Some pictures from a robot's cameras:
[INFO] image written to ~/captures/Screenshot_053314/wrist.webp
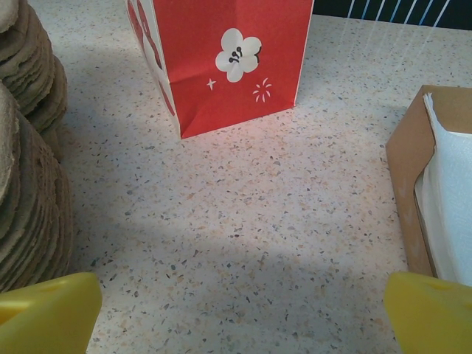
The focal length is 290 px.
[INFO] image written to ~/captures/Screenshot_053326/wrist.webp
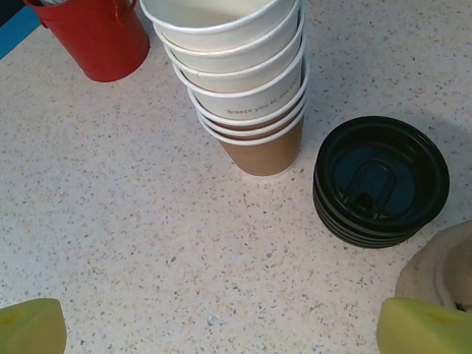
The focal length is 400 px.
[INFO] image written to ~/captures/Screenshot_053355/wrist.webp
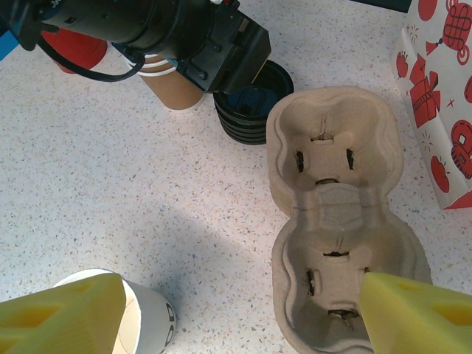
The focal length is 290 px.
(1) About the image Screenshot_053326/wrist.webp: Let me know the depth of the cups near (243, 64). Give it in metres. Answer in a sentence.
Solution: The z-distance from the camera to the cups near (243, 64) is 0.218 metres.
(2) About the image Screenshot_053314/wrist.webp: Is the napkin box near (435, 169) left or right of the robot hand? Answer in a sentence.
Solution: Horizontally, the napkin box near (435, 169) is offset from the gripper to the right.
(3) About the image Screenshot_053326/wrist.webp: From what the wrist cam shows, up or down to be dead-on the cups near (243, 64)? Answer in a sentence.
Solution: Judging by the wrist camera, the tool tip reaches alignment with the cups near (243, 64) by moving up.
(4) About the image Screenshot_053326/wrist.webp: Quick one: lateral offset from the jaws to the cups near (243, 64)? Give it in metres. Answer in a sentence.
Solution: The lateral offset of the cups near (243, 64) from the gripper fingertips is 0.014 metres right.
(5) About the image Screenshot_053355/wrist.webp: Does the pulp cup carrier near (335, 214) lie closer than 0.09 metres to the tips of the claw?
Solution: Nope
